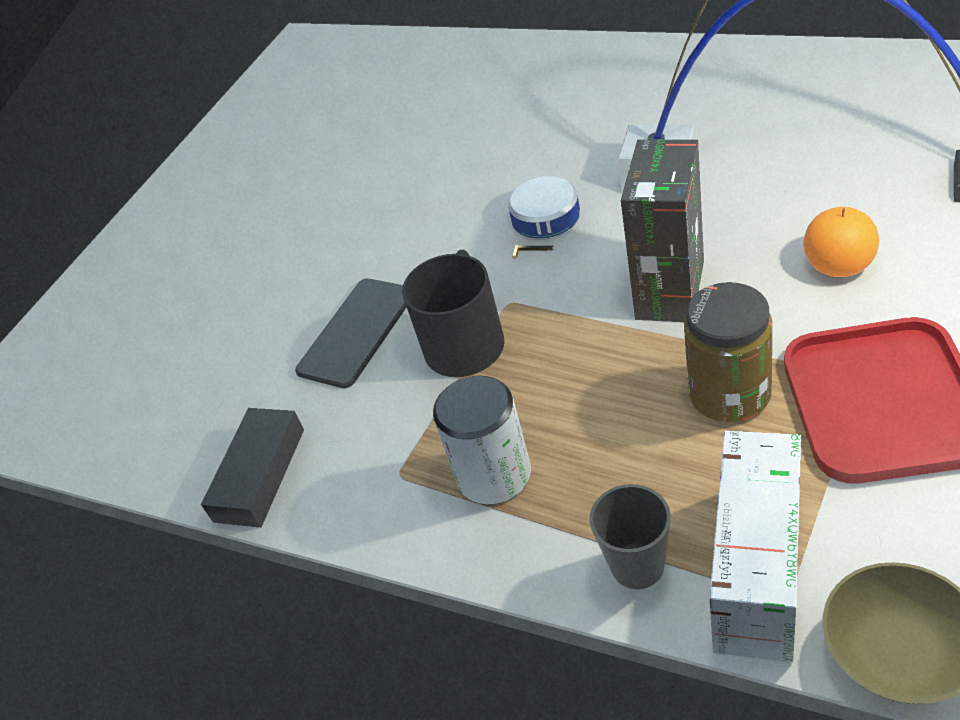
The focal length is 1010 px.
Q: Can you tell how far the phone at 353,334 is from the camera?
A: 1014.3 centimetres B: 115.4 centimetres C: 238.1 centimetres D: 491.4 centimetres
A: B
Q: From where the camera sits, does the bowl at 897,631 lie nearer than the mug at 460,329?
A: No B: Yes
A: B
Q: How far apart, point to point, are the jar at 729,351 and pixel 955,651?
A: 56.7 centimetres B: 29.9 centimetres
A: B
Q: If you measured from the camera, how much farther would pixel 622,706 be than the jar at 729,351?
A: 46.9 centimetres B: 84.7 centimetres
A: B
